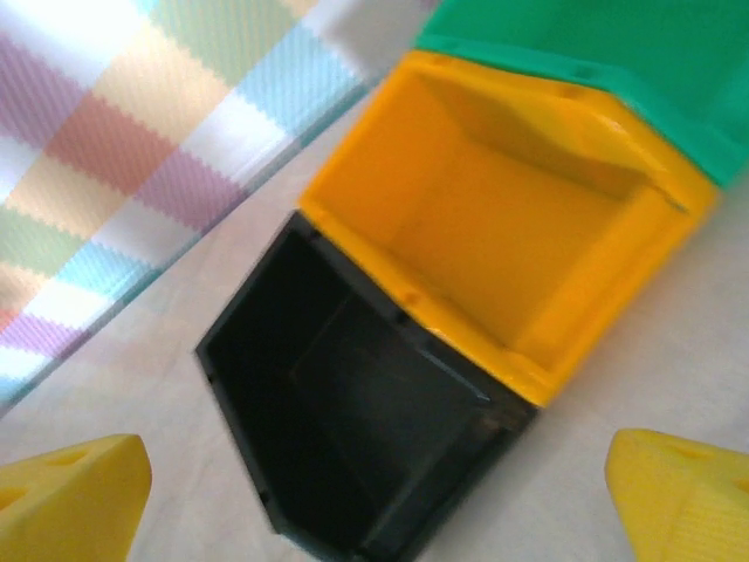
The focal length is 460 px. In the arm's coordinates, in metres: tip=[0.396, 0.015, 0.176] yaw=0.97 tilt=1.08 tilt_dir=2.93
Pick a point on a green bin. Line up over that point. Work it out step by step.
Green bin: pixel (609, 47)
Where the gripper would land: (588, 495)
Offset right in the picture ≈ 0.072 m
Offset up in the picture ≈ 0.249 m
Picture right, in the arm's axes = (cos(yaw), sin(yaw)) = (cos(0.97), sin(0.97)) = (0.565, 0.825)
Picture up, in the arm's axes = (-sin(yaw), cos(yaw)) = (-0.825, 0.565)
Move = offset right · picture right + offset up · picture up = 0.072 · (0.565, 0.825) + 0.249 · (-0.825, 0.565) = (-0.165, 0.200) m
New position = tip + move = (0.396, 0.015) + (-0.165, 0.200) = (0.231, 0.215) m
Length of the move = √((-0.165)² + 0.200²) = 0.259 m
Lined up already (within 0.02 m)? 0.259 ≥ 0.02, so no
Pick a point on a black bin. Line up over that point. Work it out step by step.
Black bin: pixel (351, 410)
Where the gripper would land: (588, 495)
Offset right in the picture ≈ -0.139 m
Offset up in the picture ≈ 0.059 m
Picture right, in the arm's axes = (cos(yaw), sin(yaw)) = (cos(0.97), sin(0.97)) = (0.565, 0.825)
Picture up, in the arm's axes = (-sin(yaw), cos(yaw)) = (-0.825, 0.565)
Move = offset right · picture right + offset up · picture up = -0.139 · (0.565, 0.825) + 0.059 · (-0.825, 0.565) = (-0.127, -0.081) m
New position = tip + move = (0.396, 0.015) + (-0.127, -0.081) = (0.269, -0.066) m
Length of the move = √((-0.127)² + (-0.081)²) = 0.151 m
Lined up already (within 0.02 m)? 0.151 ≥ 0.02, so no
